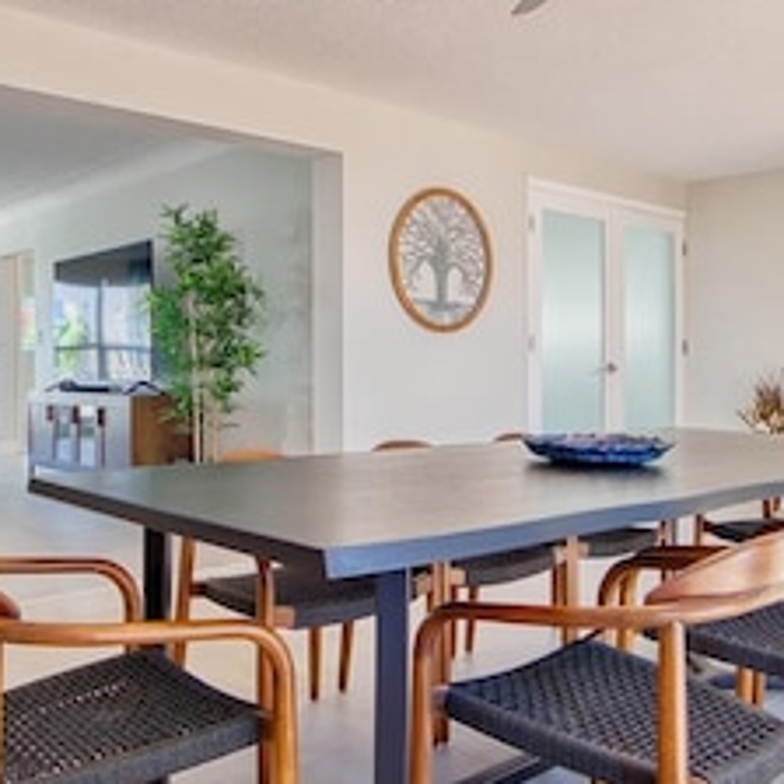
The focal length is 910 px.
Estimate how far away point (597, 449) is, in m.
2.25
